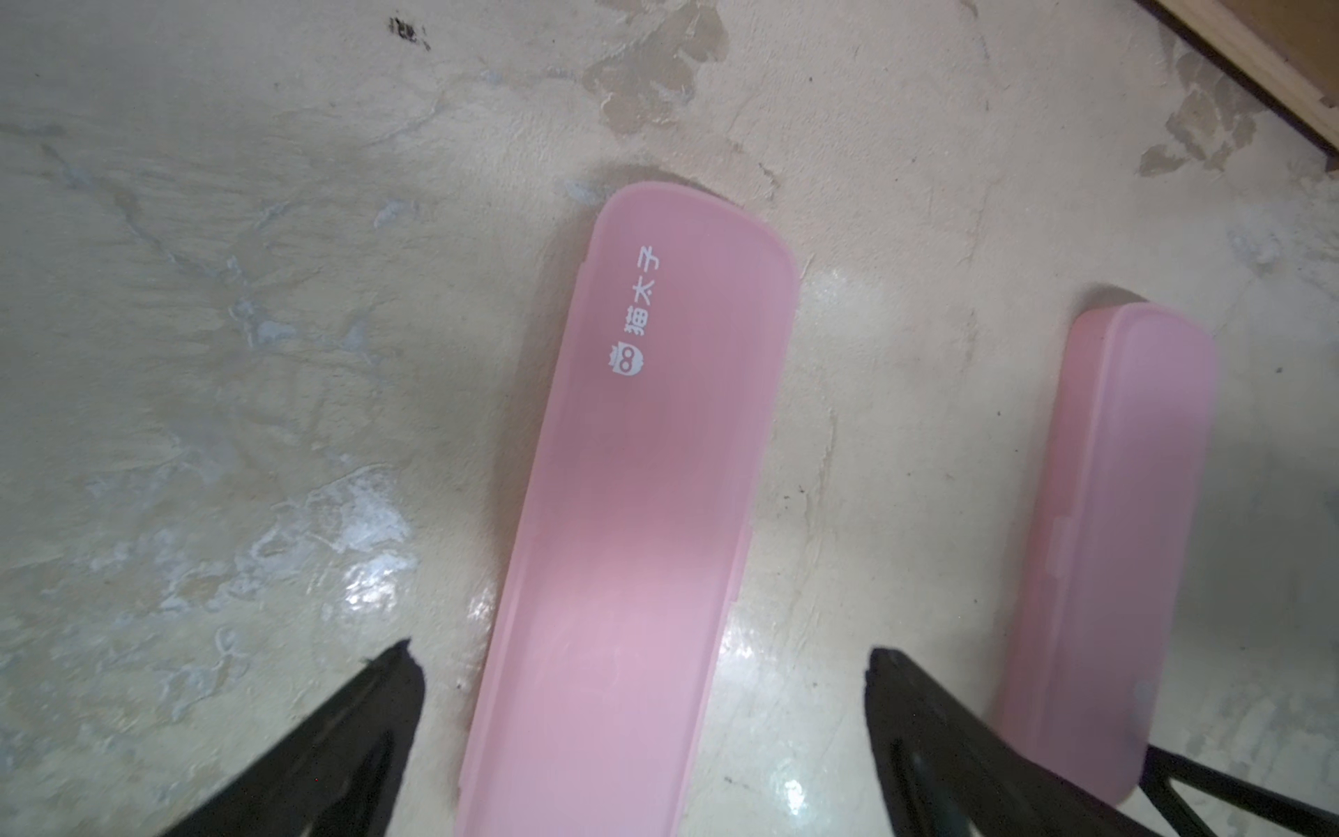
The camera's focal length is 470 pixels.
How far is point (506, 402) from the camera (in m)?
0.155
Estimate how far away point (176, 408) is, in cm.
13.1
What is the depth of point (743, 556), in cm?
15.9
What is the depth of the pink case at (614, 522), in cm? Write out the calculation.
Physical size ~ 7.4 cm
Opposite edges: (525, 501), (745, 553)
Size in pixels = sqrt((745 - 525)**2 + (553 - 501)**2) = 226 px
Depth = focal length * physical size / size in pixels = 470 * 7.4 / 226 = 15.4 cm
